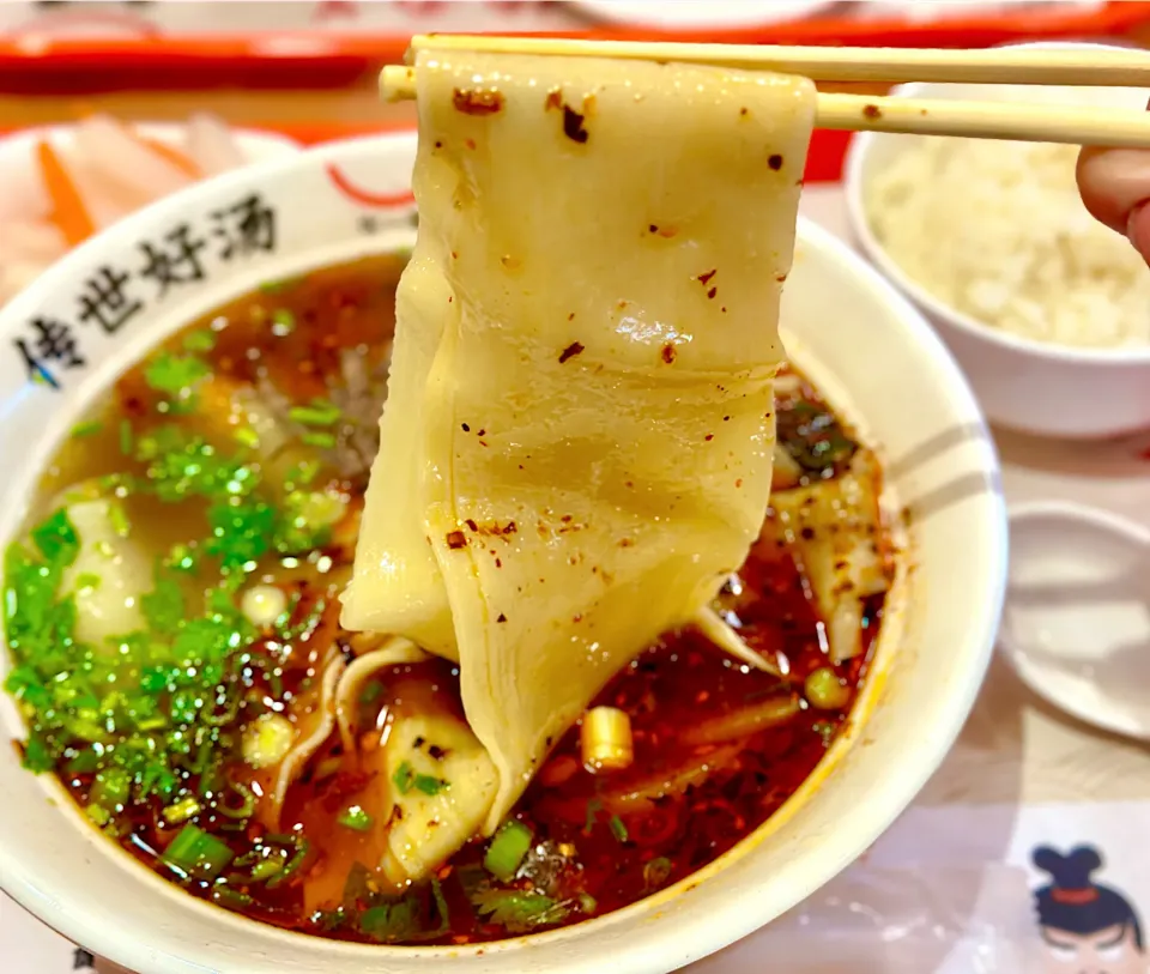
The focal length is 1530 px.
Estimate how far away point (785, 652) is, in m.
0.342
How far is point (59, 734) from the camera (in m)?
0.317
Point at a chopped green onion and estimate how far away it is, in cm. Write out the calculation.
Location: (198, 853)
Edges: (168, 847), (230, 861)
Apparent size = sqrt((230 - 168)**2 + (861 - 847)**2) = 64 px
True size ~ 1.3 cm
Depth = focal length * true size / apparent size = 1530 * 1.3 / 64 = 31.1 cm
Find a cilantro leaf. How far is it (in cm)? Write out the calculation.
Location: (519, 908)
Edges: (471, 901), (567, 915)
Apparent size = sqrt((567 - 471)**2 + (915 - 901)**2) = 97 px
True size ~ 1.9 cm
Depth = focal length * true size / apparent size = 1530 * 1.9 / 97 = 30.0 cm
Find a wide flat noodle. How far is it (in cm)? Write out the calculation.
Location: (577, 370)
Edges: (488, 826), (643, 65)
Apparent size = sqrt((643 - 488)**2 + (826 - 65)**2) = 777 px
True size ~ 13.8 cm
Depth = focal length * true size / apparent size = 1530 * 13.8 / 777 = 27.2 cm
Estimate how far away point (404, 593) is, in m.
0.294
